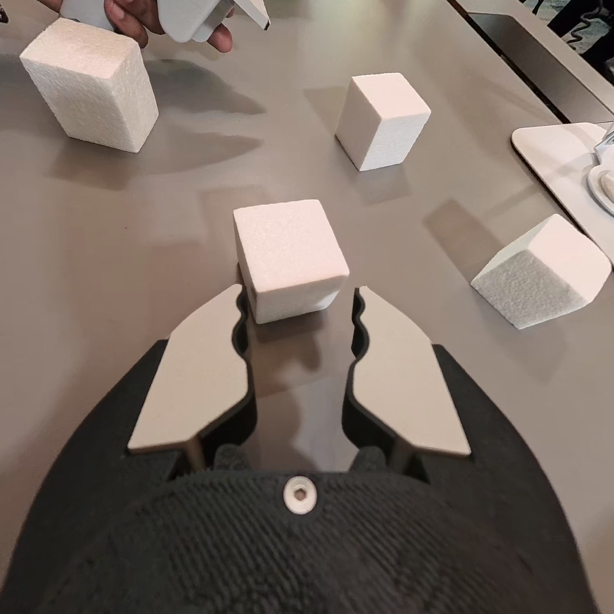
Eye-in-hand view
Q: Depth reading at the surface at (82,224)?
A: Its depth is about 174 mm.
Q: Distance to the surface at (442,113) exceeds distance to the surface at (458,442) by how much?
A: Roughly 238 mm farther from the camera.
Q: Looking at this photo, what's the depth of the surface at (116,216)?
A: 181 mm or so.
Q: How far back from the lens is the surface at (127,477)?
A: Estimated at 56 mm.
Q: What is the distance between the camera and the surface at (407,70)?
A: Roughly 325 mm.
